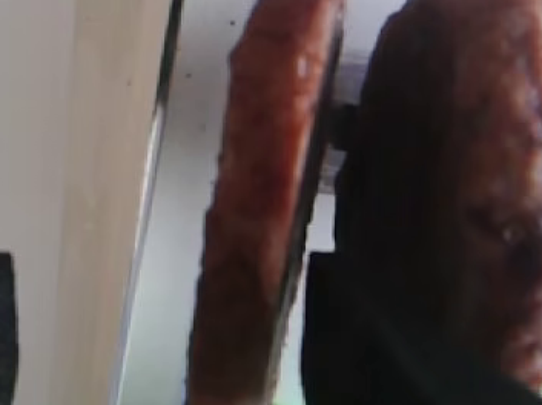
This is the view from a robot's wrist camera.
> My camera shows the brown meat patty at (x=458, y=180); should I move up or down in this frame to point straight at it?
up
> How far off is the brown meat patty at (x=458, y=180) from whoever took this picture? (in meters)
about 0.104 m
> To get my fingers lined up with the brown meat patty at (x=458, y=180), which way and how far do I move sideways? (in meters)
0.041 m right
